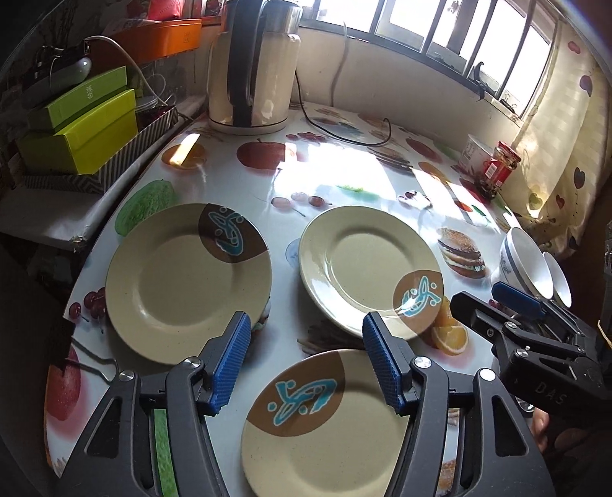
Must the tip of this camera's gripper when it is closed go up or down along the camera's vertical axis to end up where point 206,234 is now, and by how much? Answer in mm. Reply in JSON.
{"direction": "up", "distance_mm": 55}

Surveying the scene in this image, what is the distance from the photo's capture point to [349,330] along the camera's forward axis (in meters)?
0.166

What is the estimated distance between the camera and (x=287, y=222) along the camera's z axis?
24.2cm

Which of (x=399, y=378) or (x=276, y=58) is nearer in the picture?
(x=399, y=378)

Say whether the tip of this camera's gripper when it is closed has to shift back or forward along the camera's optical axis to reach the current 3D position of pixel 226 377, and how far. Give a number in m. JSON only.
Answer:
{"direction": "back", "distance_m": 0.053}

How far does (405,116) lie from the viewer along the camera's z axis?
1.663ft

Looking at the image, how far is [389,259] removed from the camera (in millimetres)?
228

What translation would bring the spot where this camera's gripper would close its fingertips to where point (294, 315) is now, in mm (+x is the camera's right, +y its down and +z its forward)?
(-8, 13, 56)

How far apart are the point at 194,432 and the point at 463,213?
1.437 feet

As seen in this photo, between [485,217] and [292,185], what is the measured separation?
37.3cm

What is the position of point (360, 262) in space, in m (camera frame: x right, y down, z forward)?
(0.054, 0.006, 0.219)

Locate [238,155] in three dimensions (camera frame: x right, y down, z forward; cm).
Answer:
(-9.2, -14.2, 29.9)

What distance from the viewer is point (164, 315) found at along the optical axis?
6.16 inches

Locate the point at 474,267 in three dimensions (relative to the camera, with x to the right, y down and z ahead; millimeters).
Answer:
(236, 15, 263)

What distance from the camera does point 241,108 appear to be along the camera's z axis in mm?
294

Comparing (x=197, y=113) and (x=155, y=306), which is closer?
(x=155, y=306)

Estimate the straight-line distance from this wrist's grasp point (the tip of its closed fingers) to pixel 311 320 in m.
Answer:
0.059

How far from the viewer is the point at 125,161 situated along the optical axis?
24.6cm

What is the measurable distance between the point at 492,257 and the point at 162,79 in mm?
696

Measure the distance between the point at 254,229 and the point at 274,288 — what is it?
5.5 cm

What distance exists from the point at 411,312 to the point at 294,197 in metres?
0.177

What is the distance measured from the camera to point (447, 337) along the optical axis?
0.644ft

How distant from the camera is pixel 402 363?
0.072 m

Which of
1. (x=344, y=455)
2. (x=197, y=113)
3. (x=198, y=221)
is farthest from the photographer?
(x=197, y=113)

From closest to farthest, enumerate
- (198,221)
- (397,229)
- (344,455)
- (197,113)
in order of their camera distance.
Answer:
1. (344,455)
2. (198,221)
3. (397,229)
4. (197,113)

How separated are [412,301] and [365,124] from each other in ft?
1.437

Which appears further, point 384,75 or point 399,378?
point 384,75
